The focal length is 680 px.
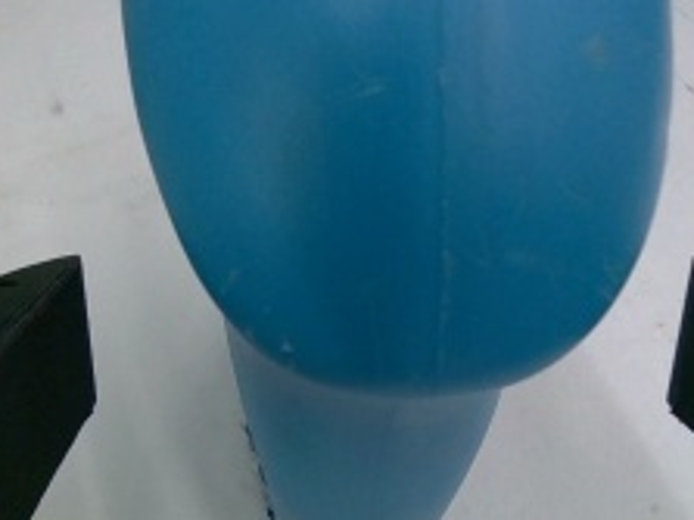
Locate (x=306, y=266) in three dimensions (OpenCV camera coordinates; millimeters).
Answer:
(-3, 0, 53)

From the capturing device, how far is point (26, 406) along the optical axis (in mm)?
76

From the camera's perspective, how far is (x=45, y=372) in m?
0.081

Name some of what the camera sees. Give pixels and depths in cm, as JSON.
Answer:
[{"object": "blue bottle", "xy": [396, 138], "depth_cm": 4.9}]

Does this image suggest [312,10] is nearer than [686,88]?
Yes

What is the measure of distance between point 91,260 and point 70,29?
118 millimetres

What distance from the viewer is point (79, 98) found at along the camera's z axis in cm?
26.4

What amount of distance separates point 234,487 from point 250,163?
15.8 centimetres

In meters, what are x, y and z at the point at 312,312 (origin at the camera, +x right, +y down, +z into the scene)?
(-0.003, 0.004, 0.055)

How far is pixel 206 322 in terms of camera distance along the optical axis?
216 mm

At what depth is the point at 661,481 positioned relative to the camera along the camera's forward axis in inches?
7.72

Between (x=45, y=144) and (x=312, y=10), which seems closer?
(x=312, y=10)

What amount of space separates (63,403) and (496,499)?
14.0 cm

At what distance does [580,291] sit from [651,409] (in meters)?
0.172

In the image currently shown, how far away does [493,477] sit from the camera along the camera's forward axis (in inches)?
7.68

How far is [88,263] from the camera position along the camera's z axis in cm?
22.6

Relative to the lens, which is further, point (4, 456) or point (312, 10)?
point (4, 456)

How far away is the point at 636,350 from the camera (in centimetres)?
21.7
